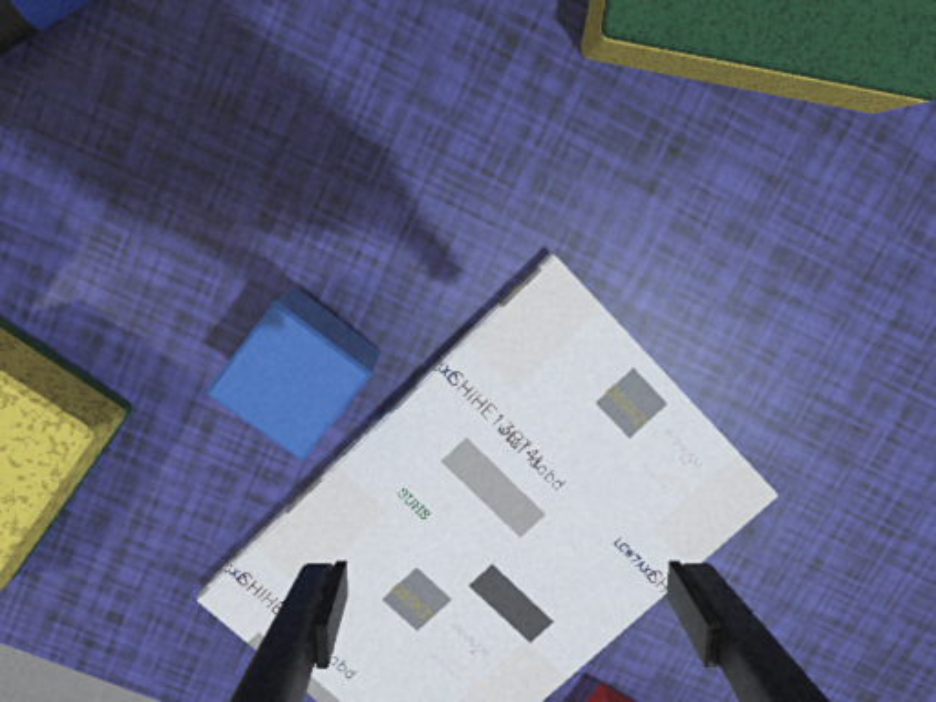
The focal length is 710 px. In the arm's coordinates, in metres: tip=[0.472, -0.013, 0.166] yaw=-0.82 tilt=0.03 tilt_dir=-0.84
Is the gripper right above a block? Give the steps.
Block: pixel (295, 373)
Going straight down, the gripper lands at: (470, 387)
Gap right in the image: about -0.058 m
Gap up in the image: about 0.012 m
Image right, in the arm's axes = (cos(yaw), sin(yaw)) = (cos(-0.82), sin(-0.82)) = (0.682, -0.731)
Image up, in the arm's axes = (-sin(yaw), cos(yaw)) = (0.731, 0.682)
Move = gap right * image right + gap up * image up = -0.058 * (0.682, -0.731) + 0.012 * (0.731, 0.682) = (-0.031, 0.051) m
Target = tip + move = (0.472, -0.013) + (-0.031, 0.051) = (0.441, 0.038) m
Distance to move = sqrt((-0.031)^2 + 0.051^2) = 0.060 m
Lined up (within 0.02 m)? 0.060 >= 0.02, so no
